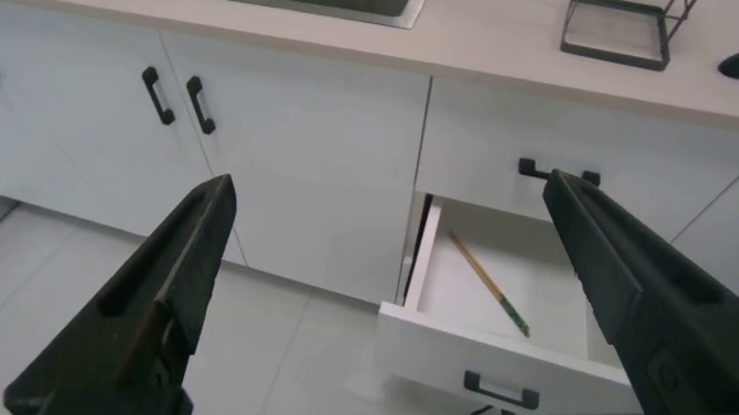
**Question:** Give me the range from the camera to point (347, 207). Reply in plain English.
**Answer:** Looks like 77.5 cm.

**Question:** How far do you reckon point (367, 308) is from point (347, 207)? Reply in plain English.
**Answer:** The distance is about 45.5 cm.

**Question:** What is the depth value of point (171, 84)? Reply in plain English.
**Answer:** Roughly 65.9 cm.

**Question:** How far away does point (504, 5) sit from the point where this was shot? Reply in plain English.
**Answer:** About 59.2 cm from the camera.

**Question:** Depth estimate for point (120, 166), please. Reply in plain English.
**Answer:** Its depth is about 88.6 cm.

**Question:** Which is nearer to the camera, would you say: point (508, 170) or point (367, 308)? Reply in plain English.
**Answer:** It's point (508, 170).

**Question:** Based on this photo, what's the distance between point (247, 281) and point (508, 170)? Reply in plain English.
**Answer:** approx 82.7 cm

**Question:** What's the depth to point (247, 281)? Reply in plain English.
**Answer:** Maybe 117.4 cm.

